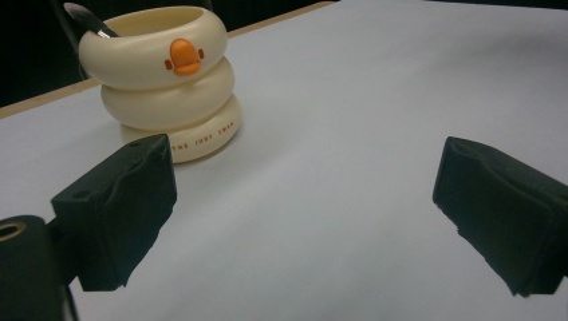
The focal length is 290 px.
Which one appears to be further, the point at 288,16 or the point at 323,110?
the point at 288,16

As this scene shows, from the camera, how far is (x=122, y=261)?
7.1cm

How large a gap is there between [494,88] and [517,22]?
275 millimetres

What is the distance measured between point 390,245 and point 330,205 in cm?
4.5

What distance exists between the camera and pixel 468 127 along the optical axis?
0.809ft

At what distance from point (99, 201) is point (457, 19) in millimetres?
610

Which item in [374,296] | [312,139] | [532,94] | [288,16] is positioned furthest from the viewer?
[288,16]

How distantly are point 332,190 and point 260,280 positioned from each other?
0.258 ft

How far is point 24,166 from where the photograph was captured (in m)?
0.253

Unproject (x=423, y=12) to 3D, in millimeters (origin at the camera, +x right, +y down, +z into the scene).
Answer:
(265, -282, 548)

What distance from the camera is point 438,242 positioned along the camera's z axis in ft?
0.534

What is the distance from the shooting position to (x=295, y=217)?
0.186 m

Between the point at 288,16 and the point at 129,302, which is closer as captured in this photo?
the point at 129,302

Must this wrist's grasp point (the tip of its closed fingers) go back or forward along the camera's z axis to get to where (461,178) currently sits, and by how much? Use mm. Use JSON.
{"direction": "back", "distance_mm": 33}

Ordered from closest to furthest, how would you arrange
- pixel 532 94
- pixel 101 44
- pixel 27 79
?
pixel 101 44 → pixel 532 94 → pixel 27 79

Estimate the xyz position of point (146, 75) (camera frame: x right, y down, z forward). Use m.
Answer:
(-0.088, -0.054, 0.184)

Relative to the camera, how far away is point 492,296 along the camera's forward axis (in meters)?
0.138

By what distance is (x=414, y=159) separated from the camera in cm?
21.9

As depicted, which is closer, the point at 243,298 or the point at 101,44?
the point at 243,298

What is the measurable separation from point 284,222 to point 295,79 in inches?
8.39

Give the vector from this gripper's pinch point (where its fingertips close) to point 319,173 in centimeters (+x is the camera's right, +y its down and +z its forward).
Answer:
(1.6, 0.7, 10.4)

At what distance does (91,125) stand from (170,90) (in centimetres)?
16.3

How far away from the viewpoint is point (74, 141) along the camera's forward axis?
27.9 cm

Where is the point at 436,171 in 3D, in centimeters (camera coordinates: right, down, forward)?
(10.8, 0.8, 20.7)

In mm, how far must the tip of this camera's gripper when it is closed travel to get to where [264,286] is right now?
78

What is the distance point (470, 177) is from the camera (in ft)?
0.248

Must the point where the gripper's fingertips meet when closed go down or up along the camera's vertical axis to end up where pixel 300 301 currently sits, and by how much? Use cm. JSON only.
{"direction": "down", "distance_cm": 6.8}
